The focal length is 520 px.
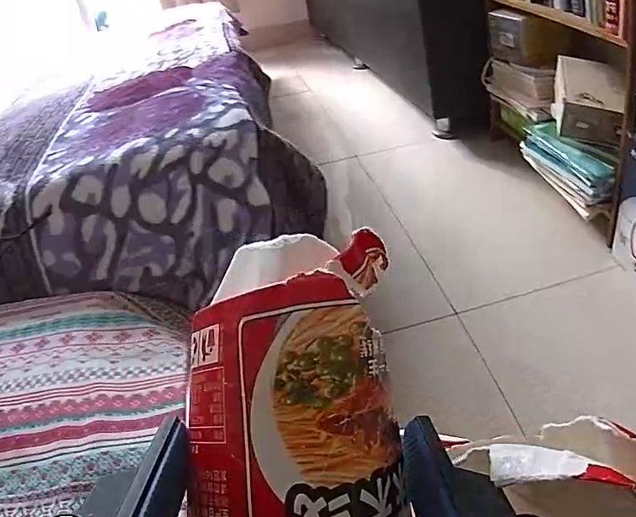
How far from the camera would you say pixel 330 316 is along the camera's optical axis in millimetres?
104

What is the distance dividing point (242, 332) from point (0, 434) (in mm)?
392

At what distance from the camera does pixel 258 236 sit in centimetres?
57.9

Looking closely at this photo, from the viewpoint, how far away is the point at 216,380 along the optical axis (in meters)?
0.106

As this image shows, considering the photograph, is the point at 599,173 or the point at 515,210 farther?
the point at 515,210

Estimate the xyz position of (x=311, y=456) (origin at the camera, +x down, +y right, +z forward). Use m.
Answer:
(0.038, -0.001, 0.095)

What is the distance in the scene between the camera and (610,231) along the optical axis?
843 mm

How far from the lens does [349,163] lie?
4.125 feet

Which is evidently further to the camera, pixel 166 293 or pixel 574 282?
pixel 574 282

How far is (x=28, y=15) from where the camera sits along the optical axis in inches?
86.55

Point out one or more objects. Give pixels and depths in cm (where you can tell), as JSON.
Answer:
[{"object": "red noodle cup", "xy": [299, 428], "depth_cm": 9.7}, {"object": "torn red cup", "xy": [579, 452]}]

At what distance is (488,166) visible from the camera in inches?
44.87

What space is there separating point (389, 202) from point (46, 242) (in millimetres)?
710

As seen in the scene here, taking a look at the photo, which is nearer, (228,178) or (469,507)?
(469,507)

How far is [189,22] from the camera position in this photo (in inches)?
52.76

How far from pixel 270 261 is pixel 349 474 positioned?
4.8 centimetres

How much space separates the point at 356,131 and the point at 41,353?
111.3 centimetres

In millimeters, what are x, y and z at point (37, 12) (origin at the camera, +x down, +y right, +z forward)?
(-1297, -1409, 2203)
